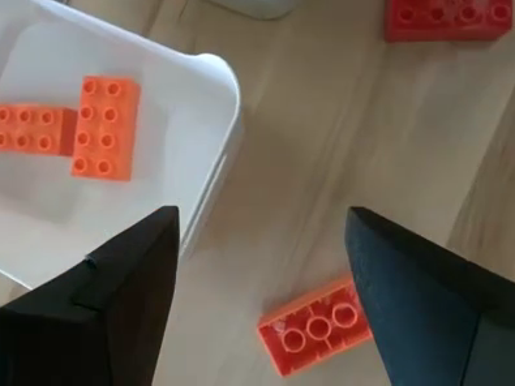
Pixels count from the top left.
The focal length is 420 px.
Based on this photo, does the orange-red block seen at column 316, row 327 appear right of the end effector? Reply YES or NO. YES
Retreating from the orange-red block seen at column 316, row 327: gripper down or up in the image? up
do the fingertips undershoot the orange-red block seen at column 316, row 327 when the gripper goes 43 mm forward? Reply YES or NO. YES
